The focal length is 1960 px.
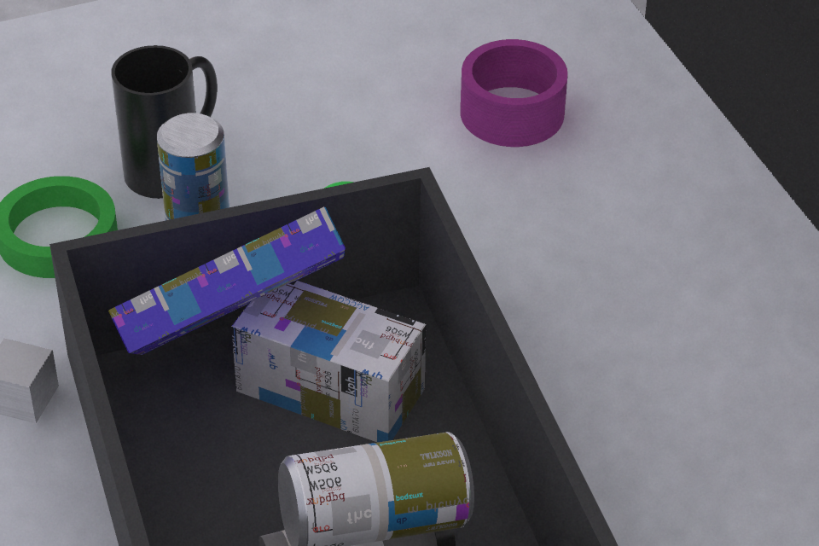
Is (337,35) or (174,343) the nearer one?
(174,343)

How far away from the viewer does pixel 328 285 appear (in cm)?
157.7

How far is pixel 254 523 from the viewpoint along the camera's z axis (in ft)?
4.687

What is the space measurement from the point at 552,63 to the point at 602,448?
1.374 ft

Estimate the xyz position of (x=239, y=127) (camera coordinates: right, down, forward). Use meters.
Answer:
(-0.153, -0.131, 1.758)

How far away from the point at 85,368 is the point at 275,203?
215 millimetres

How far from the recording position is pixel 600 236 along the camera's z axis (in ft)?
5.440

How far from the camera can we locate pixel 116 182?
1703mm

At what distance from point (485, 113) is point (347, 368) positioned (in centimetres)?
37.0

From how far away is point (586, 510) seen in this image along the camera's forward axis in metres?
1.290

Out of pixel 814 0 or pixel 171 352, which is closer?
pixel 171 352

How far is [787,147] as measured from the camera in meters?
1.969

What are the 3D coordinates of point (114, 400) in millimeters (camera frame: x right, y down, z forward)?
(-228, 99, 1514)

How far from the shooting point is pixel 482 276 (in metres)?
1.449

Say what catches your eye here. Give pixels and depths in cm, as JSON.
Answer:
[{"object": "box", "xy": [228, 282], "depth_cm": 141.5}]

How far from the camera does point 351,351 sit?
1.453m

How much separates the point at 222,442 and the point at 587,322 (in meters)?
0.316

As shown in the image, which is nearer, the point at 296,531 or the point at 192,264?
the point at 296,531
